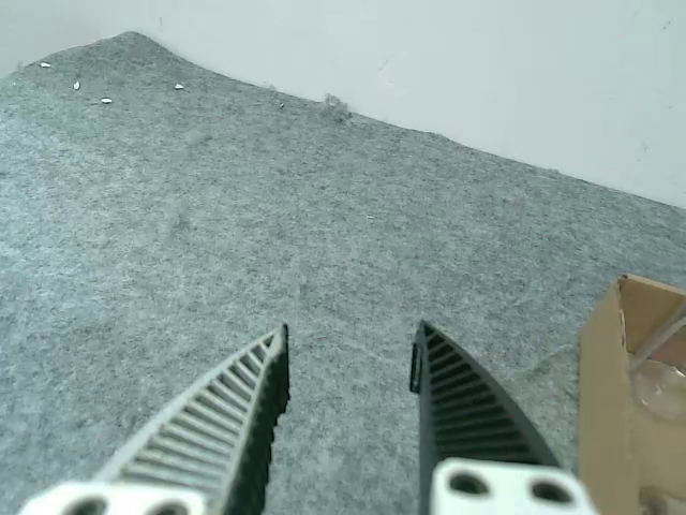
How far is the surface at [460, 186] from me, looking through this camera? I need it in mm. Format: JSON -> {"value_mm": 405}
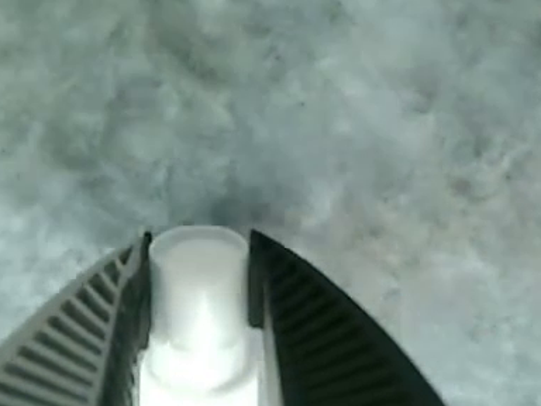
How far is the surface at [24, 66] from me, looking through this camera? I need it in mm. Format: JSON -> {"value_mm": 130}
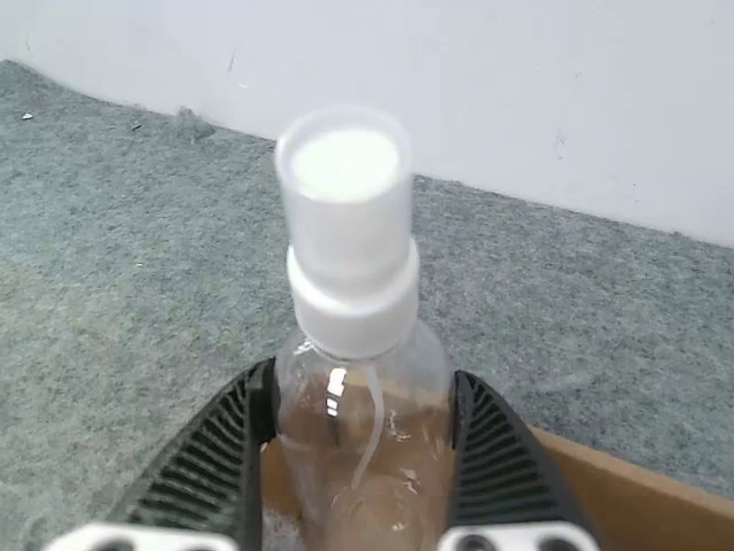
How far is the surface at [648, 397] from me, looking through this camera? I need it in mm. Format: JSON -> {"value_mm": 205}
